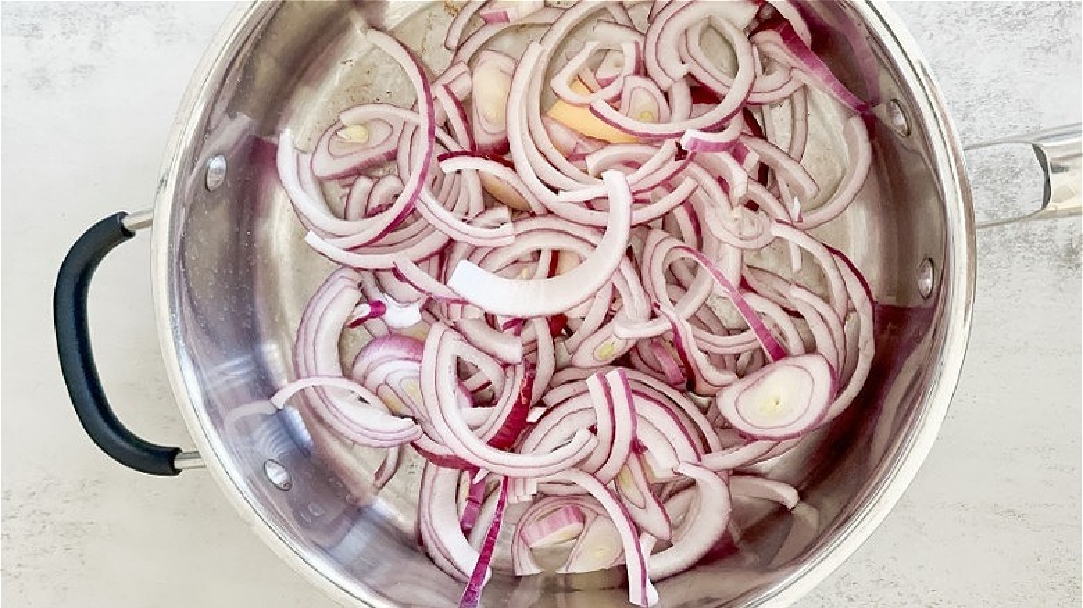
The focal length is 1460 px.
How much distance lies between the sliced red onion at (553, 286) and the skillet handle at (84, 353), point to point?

17.6cm.

